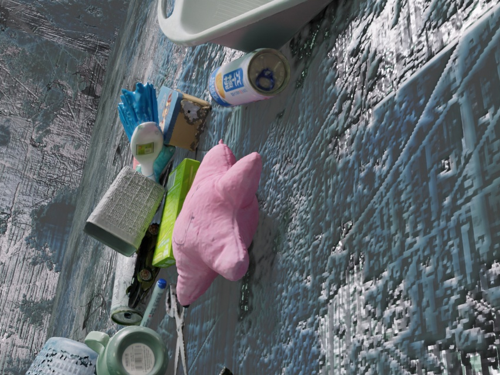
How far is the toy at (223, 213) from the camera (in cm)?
57.9
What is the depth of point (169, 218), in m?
0.807
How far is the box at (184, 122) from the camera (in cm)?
91.0
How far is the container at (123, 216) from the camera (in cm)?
86.9
